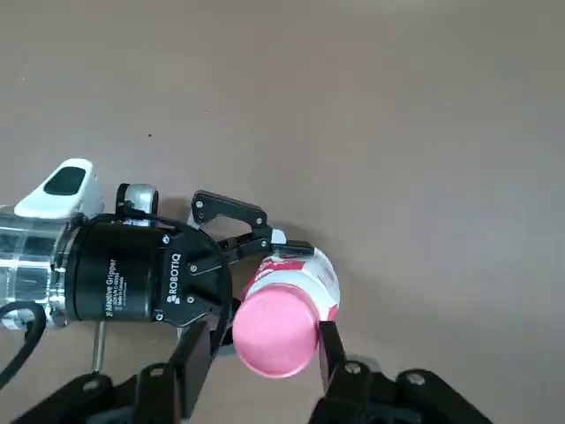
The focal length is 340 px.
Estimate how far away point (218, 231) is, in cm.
36.7
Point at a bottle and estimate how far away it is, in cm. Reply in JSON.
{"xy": [291, 293], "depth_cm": 16.3}
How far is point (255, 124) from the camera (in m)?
0.38
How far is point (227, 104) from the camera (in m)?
0.38
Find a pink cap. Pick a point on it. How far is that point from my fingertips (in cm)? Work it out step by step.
Where the fingertips would meet: pixel (265, 333), depth ≈ 15.6 cm
Pink cap: pixel (275, 322), depth ≈ 15.9 cm
Forward = object depth − fingertip depth = 15.9 − 15.6 = 0.3 cm
Right of the fingertips ≈ 0.5 cm
Down from the fingertips ≈ -0.4 cm
Straight-line distance = √(forward² + right² + down²) = √(0.3² + 0.5² + (-0.4)²) = 0.7 cm
